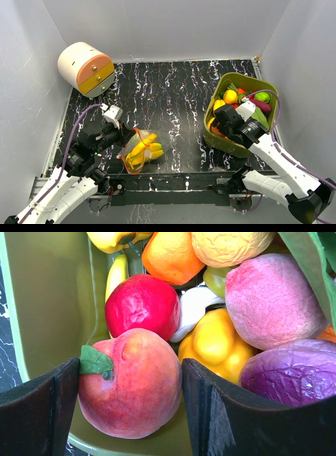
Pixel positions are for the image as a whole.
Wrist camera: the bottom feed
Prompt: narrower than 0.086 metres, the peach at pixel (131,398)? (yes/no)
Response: yes

